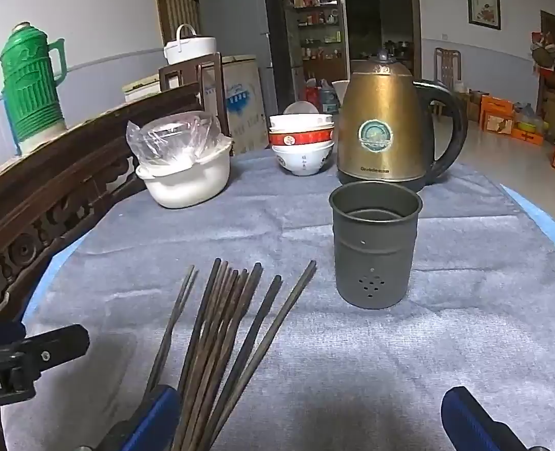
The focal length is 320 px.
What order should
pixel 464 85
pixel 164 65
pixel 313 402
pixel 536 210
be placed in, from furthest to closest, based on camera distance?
1. pixel 464 85
2. pixel 164 65
3. pixel 536 210
4. pixel 313 402

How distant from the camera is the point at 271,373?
243 mm

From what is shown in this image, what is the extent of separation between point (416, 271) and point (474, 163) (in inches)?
98.46

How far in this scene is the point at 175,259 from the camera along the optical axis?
41.7 cm

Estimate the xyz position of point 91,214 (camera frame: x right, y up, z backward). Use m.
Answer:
(-0.406, 0.044, -0.609)

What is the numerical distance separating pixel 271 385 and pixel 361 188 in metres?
0.200

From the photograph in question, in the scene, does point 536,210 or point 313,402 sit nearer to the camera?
point 313,402

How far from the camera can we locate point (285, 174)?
61.6 cm

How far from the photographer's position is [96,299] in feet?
1.209

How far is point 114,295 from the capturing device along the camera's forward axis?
37.0cm

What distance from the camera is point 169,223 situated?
1.684 ft

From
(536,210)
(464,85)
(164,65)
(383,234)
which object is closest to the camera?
(383,234)

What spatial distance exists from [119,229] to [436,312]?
0.525 m

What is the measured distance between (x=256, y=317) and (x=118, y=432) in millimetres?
236

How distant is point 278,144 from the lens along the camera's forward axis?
0.561 metres

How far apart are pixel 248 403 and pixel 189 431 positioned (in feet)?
0.178

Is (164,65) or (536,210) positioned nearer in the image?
(536,210)

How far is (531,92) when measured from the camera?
3241 millimetres

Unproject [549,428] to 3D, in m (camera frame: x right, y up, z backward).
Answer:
(0.217, -0.148, -0.139)

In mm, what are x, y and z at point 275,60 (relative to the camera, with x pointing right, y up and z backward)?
(-55, 1592, -2733)

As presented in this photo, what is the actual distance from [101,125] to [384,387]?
28.10 inches

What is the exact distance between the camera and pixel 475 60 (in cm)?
338.0

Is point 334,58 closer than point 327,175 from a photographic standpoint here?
No
